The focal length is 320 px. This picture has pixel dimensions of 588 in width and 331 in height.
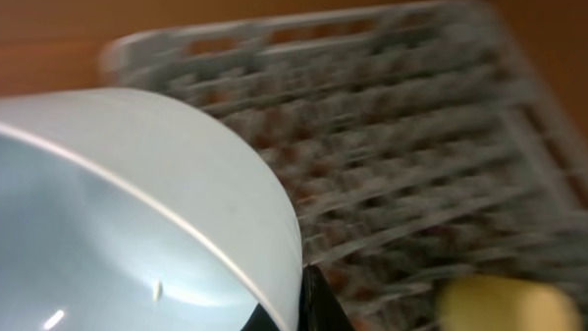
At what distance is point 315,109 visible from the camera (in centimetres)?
36.3

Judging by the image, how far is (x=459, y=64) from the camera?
0.423 m

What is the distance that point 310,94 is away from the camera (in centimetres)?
36.8

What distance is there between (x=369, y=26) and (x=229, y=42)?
0.611 ft

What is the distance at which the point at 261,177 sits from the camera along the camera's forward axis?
89mm

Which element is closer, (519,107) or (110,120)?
(110,120)

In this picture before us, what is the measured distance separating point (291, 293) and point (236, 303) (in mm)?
64

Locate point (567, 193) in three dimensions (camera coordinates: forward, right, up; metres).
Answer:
(0.369, 0.324, -0.033)

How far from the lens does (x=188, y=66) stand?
0.342m

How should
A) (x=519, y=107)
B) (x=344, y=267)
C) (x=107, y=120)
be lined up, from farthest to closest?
(x=519, y=107) → (x=344, y=267) → (x=107, y=120)

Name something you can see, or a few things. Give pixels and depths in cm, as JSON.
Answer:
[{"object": "yellow cup", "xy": [502, 306], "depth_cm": 25.1}]

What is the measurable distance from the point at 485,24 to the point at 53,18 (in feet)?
1.843

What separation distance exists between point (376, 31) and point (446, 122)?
0.147 m

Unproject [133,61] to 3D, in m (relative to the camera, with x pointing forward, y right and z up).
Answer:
(0.319, -0.161, 0.104)

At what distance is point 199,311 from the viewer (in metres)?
0.126

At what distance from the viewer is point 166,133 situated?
0.243ft

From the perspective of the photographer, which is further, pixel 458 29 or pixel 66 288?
pixel 458 29

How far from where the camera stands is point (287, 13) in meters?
0.441
